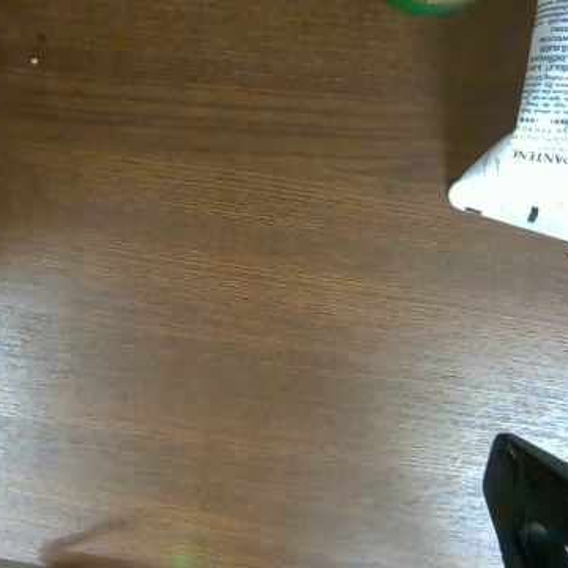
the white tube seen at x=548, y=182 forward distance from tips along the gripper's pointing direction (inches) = 5
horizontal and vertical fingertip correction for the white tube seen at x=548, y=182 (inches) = right: 5 and up: 1
